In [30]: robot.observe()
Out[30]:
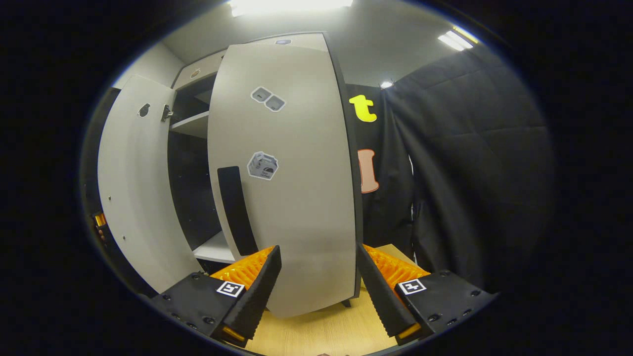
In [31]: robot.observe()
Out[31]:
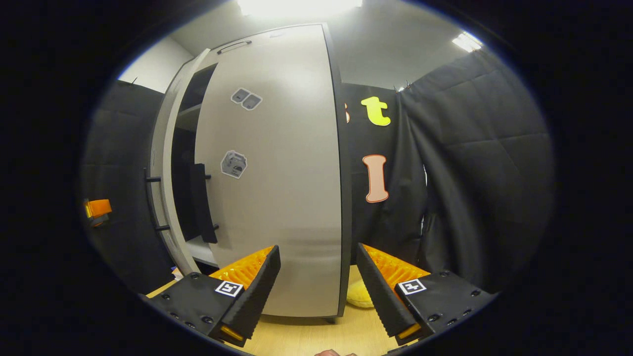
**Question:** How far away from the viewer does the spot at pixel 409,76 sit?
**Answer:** 31.2 in

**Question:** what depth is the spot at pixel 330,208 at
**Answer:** 9.8 in

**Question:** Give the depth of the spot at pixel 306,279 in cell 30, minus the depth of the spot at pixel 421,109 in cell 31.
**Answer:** -18.1 in

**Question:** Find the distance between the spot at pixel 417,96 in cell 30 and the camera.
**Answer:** 28.7 in

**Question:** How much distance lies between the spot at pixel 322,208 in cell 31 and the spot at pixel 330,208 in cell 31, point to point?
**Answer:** 0.5 in

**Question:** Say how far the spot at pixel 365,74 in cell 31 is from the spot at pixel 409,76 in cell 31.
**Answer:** 15.2 in

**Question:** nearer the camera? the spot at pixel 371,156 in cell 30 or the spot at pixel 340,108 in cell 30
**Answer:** the spot at pixel 340,108 in cell 30

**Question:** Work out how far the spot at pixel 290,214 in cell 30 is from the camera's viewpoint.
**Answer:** 11.2 in

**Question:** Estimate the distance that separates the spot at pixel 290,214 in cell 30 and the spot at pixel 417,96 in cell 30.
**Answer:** 42.8 in

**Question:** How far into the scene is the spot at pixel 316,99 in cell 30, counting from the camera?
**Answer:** 10.7 in

